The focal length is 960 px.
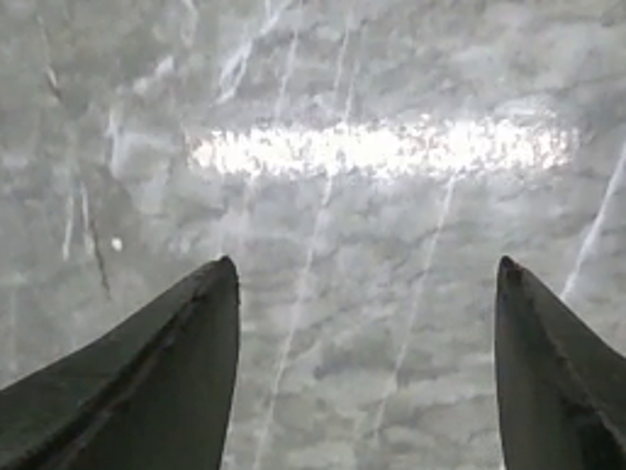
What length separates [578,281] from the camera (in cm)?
25.9

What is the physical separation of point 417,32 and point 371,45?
0.045ft

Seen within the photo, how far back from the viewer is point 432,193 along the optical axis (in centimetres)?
26.6

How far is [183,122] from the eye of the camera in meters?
0.29

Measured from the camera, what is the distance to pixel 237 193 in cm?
29.2

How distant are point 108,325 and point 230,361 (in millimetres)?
196

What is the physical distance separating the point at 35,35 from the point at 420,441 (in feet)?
0.57

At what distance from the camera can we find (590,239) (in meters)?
0.25

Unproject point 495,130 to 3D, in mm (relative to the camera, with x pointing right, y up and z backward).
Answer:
(49, 28, -250)

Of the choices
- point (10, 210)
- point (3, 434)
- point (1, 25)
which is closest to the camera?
point (3, 434)

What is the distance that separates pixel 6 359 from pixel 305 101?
0.16 m

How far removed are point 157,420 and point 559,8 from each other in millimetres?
165

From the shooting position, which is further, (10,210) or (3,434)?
(10,210)

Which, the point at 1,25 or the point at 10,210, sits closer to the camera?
the point at 1,25

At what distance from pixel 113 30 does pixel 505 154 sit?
0.398 feet

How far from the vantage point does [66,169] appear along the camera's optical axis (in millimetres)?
313

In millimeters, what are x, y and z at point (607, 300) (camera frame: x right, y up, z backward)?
(81, -18, -258)

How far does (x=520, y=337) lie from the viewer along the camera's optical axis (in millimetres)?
118

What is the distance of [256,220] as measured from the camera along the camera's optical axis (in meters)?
0.29

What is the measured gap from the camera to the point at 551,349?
0.10 meters

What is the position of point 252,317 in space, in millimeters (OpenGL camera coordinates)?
(-19, -26, -309)

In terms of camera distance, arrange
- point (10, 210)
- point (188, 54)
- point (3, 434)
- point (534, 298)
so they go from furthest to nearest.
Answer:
point (10, 210) > point (188, 54) > point (534, 298) > point (3, 434)

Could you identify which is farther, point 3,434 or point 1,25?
point 1,25
